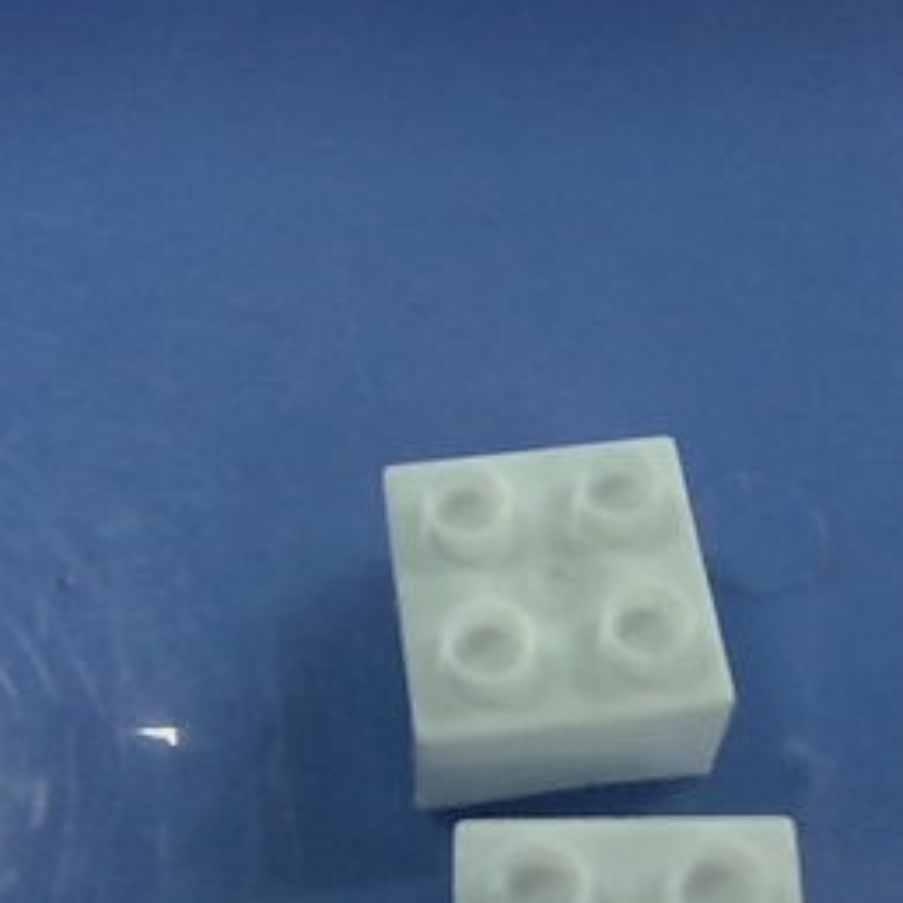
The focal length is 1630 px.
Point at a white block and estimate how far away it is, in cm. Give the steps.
Location: (558, 617)
Edge pixels: (543, 449), (580, 787)
Size in the image = sqrt((580 - 543)^2 + (787 - 449)^2) = 340 px
True size ≈ 3.6 cm
Depth = focal length * true size / size in the image = 1630 * 3.6 / 340 = 17.3 cm
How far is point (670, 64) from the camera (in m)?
0.23
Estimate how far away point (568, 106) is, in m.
0.23
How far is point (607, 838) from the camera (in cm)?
15.1
